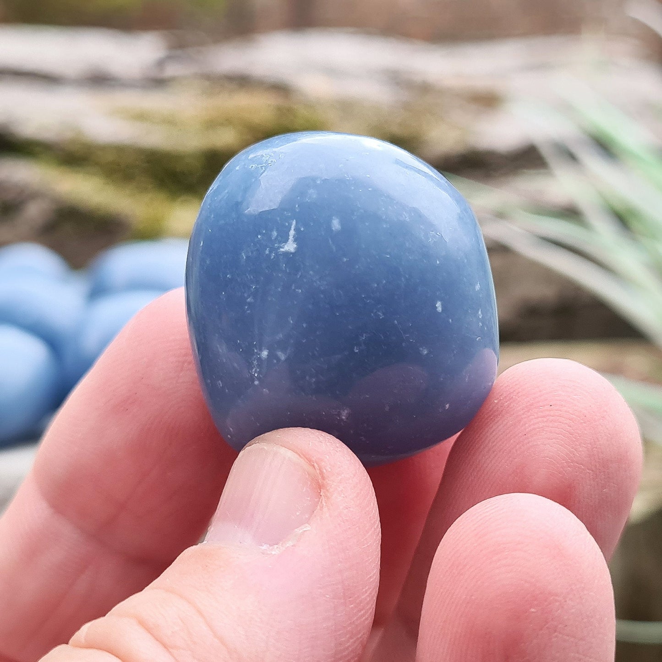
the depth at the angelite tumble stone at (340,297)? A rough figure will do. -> Approximately 0.10 meters
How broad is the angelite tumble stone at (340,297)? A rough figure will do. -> Approximately 0.03 meters
